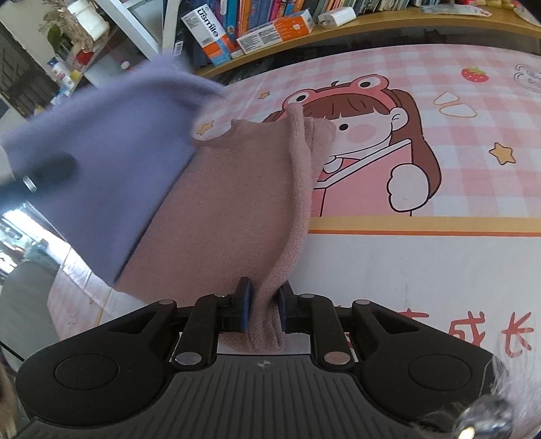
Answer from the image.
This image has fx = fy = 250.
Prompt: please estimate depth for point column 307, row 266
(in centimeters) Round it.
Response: 17

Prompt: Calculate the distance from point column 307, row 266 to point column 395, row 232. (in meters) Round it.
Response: 0.06

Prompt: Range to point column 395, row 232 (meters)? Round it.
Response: 0.15

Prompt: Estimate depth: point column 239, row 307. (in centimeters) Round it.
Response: 10

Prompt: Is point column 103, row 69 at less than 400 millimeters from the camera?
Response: no

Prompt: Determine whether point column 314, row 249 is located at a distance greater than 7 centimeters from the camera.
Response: yes

